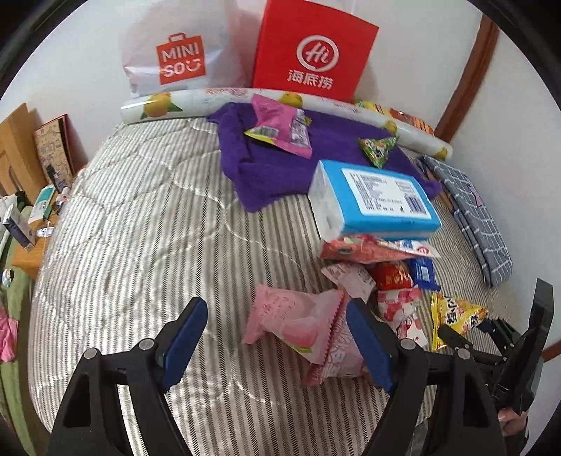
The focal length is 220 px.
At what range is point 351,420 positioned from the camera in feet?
0.434

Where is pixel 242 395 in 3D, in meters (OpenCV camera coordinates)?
(-0.027, 0.118, 0.136)

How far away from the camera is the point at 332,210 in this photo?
203 millimetres

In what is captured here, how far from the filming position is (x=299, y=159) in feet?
0.994

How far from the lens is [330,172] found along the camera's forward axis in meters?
0.210

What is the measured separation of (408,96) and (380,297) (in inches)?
26.78

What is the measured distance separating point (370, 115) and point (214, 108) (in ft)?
1.070

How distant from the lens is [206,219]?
221mm

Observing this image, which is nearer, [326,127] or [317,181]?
[317,181]

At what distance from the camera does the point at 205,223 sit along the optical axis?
217mm

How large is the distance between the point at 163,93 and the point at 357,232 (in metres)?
0.401

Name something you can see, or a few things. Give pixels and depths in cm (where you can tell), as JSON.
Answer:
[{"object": "purple towel", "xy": [266, 164]}, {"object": "pink packet", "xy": [280, 127], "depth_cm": 28.1}, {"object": "green triangular packet", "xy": [377, 148], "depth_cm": 31.9}]

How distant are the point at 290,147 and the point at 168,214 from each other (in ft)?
0.645

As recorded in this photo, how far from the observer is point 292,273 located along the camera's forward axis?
203 mm

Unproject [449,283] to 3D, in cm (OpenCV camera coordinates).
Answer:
(25.2, 5.8, 23.6)

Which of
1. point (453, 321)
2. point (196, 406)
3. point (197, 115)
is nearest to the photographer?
point (196, 406)

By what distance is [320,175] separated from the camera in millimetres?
222

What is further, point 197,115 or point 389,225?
point 197,115
